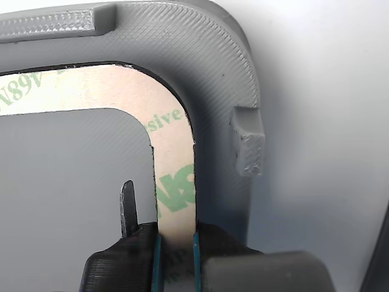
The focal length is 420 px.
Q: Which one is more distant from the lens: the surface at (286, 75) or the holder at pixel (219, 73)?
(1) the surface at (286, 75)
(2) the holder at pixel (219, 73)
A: (1) the surface at (286, 75)
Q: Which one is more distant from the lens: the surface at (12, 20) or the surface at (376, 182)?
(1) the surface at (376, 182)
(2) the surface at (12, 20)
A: (1) the surface at (376, 182)
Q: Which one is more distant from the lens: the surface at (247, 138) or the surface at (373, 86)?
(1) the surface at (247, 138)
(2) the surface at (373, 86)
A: (2) the surface at (373, 86)
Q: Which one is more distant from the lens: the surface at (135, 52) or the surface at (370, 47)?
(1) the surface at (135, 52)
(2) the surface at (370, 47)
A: (2) the surface at (370, 47)
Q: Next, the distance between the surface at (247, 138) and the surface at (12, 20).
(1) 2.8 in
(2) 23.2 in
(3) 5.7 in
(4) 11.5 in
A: (1) 2.8 in
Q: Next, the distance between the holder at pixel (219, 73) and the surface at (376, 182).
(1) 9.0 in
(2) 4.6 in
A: (2) 4.6 in
